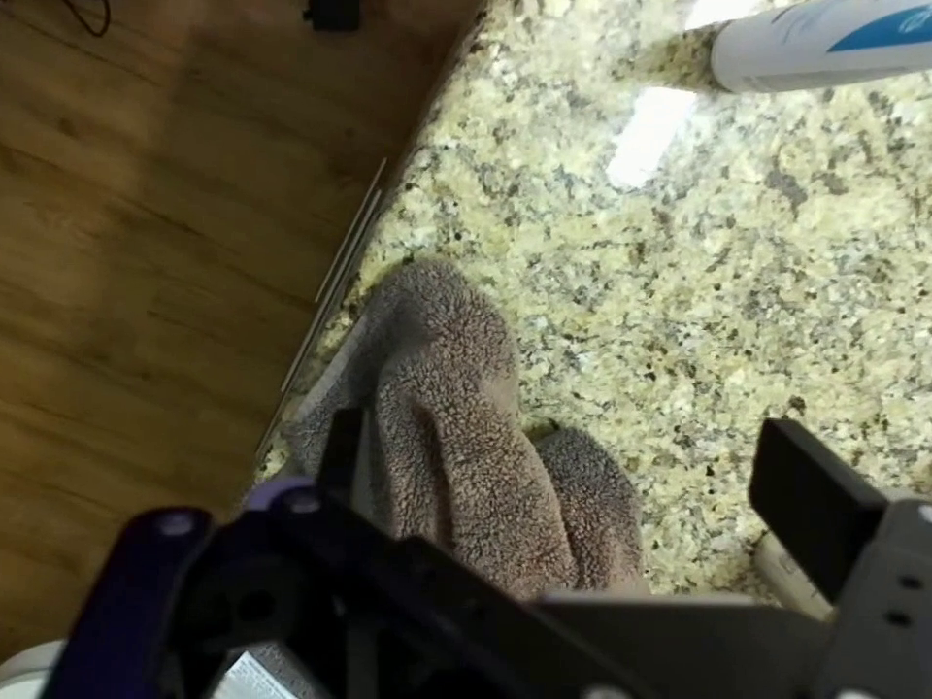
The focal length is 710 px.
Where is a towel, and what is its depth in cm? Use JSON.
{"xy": [457, 390], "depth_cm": 34.0}
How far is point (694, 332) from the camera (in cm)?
42.0
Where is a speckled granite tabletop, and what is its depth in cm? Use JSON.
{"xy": [748, 274], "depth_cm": 40.9}
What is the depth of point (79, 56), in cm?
113.3
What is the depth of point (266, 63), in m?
1.15
